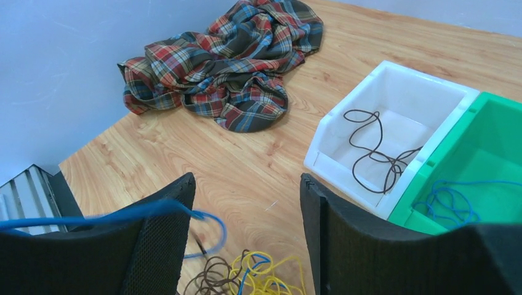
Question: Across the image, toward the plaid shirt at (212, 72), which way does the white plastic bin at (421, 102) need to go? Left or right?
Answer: left

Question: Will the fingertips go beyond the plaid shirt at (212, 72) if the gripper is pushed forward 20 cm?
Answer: no

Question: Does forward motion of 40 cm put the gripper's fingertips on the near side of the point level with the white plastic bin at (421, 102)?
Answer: no

